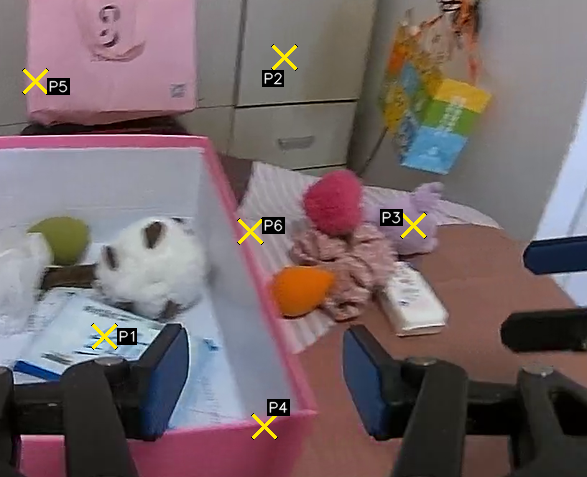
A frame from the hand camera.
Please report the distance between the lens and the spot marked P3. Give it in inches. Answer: roughly 19.3 inches
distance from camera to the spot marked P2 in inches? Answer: roughly 47.1 inches
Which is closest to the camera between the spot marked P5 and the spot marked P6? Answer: the spot marked P6
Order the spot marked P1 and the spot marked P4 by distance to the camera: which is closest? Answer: the spot marked P4
